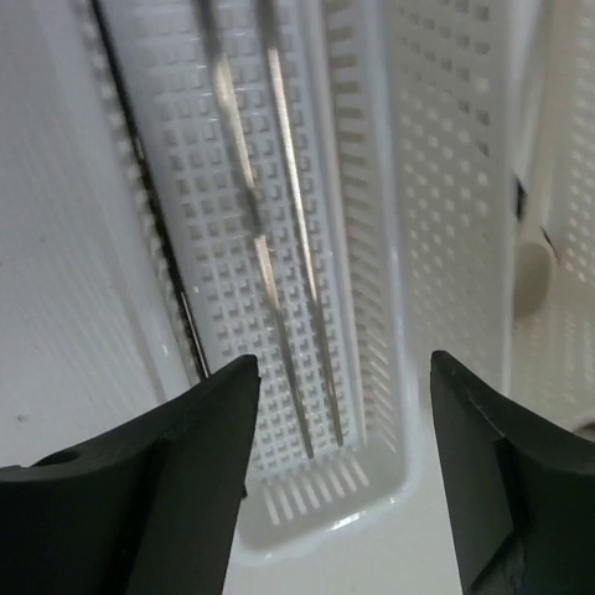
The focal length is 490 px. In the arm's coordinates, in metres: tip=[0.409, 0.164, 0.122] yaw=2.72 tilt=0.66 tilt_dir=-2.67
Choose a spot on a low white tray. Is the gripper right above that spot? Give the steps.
Low white tray: pixel (322, 515)
Where the gripper would land: (265, 280)
Gap right in the image ~ 0.013 m
Gap up in the image ~ -0.121 m
Image right, in the arm's axes = (cos(yaw), sin(yaw)) = (cos(2.72), sin(2.72)) = (-0.912, 0.409)
Image up, in the arm's axes = (-sin(yaw), cos(yaw)) = (-0.409, -0.912)
Move = gap right * image right + gap up * image up = 0.013 * (-0.912, 0.409) + (-0.121) * (-0.409, -0.912) = (0.038, 0.116) m
Target = tip + move = (0.409, 0.164) + (0.038, 0.116) = (0.447, 0.280) m
Distance to move = sqrt(0.038**2 + 0.116**2) = 0.122 m
Lined up (within 0.02 m)? 0.122 >= 0.02, so no
